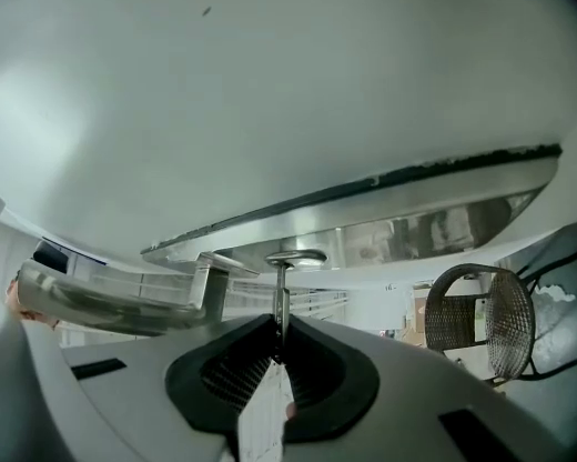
The estimated depth of the surface at (x=358, y=309) from the camera is 422.6 centimeters.
The surface at (x=282, y=329) appears at a camera distance of 9.4 centimeters.
In camera coordinates, the surface at (x=356, y=337) has a depth of 7.1 centimeters.
Looking at the surface at (x=329, y=354) and the surface at (x=231, y=322), the camera sits closer to the surface at (x=329, y=354).
The 3D distance between the surface at (x=321, y=350) and the surface at (x=356, y=337) comes to 1.8 centimeters.
